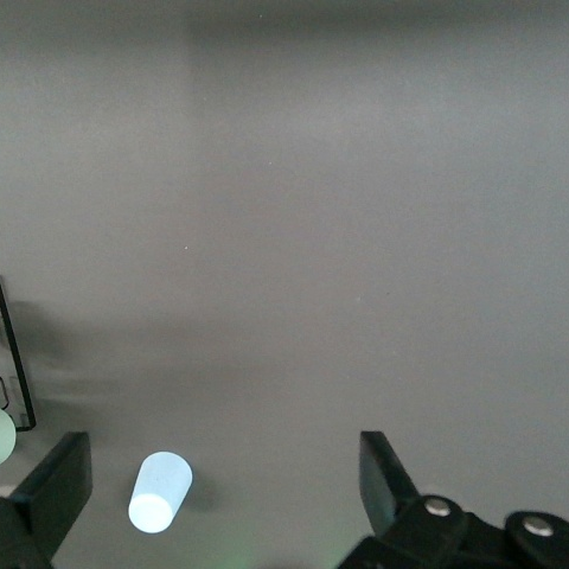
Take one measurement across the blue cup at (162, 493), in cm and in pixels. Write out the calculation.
True size ≈ 6.8 cm
Endpoints: (134, 484), (183, 501)
Size in pixels = √((183 − 134)² + (501 − 484)²) = 52 px
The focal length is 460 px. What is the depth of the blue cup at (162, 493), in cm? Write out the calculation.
Depth = focal length × true size / size in pixels = 460 × 6.8 / 52 = 60.2 cm
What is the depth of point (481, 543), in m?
0.099
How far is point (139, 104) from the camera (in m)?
0.544
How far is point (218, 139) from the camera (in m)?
0.547
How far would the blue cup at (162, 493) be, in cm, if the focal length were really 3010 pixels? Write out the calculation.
Depth = focal length × true size / size in pixels = 3010 × 6.8 / 52 = 393.6 cm
